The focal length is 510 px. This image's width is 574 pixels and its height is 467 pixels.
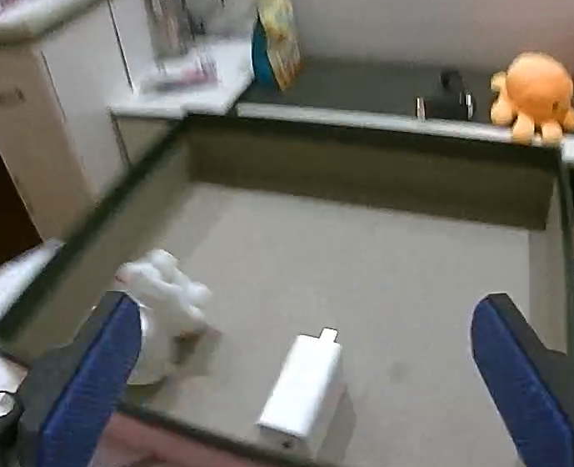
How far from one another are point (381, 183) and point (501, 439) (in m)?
0.193

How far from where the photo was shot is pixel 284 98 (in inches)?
44.78

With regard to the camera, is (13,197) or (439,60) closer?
(439,60)

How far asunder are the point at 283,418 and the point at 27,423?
0.144 meters

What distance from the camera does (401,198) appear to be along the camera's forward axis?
35.1 cm

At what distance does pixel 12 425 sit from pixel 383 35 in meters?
1.269

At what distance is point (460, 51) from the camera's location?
1.155 m

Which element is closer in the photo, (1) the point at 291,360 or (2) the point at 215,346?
(1) the point at 291,360

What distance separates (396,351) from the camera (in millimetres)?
269

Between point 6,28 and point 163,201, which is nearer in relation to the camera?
point 163,201

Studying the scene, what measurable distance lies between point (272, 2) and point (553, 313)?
1056mm

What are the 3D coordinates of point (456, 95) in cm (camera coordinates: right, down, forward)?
(36.3, -28.8, 102.6)

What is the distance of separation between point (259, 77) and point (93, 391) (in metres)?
1.159

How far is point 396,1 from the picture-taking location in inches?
44.28

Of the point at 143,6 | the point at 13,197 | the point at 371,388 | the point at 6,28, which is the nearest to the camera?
the point at 371,388

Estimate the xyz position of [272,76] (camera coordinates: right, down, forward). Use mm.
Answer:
(-36, -365, 1162)

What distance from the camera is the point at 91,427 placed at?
8.9 centimetres

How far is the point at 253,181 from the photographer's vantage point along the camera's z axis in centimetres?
38.8

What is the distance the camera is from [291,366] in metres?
0.225

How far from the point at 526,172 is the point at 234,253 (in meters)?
0.200

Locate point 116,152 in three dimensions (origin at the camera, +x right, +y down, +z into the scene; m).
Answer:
(-0.419, -0.191, 1.197)

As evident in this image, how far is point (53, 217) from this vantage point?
1.258 metres

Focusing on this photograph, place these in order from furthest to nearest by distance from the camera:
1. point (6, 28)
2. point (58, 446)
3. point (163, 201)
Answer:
point (6, 28) → point (163, 201) → point (58, 446)
